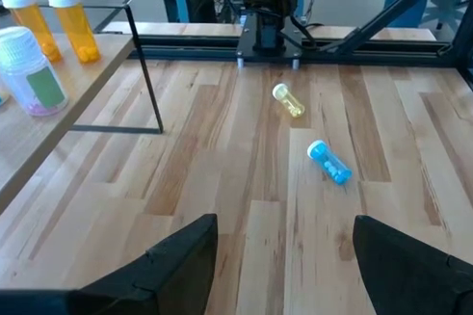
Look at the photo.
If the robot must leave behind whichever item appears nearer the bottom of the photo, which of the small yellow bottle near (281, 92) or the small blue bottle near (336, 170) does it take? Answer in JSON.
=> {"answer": "the small yellow bottle"}
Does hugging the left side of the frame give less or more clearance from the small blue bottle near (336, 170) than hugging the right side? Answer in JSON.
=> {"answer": "more"}
